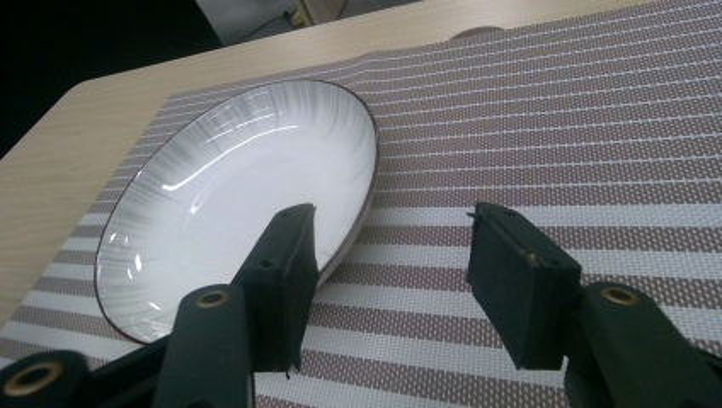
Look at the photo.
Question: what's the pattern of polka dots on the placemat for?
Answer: it has stripes, not polka dots

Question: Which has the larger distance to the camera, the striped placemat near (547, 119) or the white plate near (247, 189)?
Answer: the white plate

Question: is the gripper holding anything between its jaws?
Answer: no, it's empty

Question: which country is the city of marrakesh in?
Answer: marrakesh is in morocco.

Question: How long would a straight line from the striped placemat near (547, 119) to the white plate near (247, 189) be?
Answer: 19.1 centimetres

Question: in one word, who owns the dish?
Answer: unknown

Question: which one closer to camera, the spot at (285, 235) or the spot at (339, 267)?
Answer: the spot at (285, 235)

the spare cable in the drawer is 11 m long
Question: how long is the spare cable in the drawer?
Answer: 11 m

